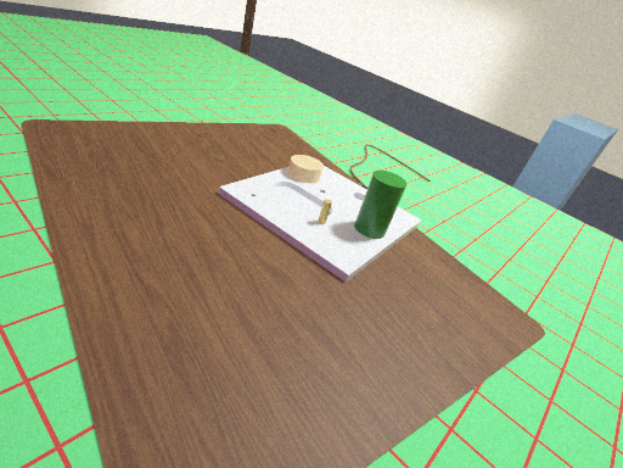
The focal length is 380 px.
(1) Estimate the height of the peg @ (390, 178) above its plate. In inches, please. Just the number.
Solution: 3
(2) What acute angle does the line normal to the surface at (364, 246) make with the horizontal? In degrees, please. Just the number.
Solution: 90
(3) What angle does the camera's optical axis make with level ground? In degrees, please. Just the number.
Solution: 33
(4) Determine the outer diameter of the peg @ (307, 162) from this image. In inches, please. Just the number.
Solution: 2
